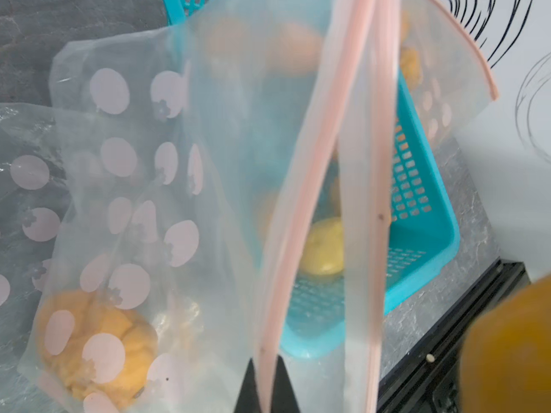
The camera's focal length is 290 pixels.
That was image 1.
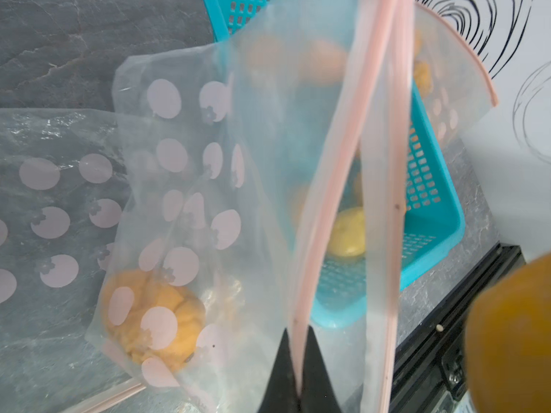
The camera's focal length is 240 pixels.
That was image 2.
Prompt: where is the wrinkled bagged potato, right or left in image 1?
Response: Left

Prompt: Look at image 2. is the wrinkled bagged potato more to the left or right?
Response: Left

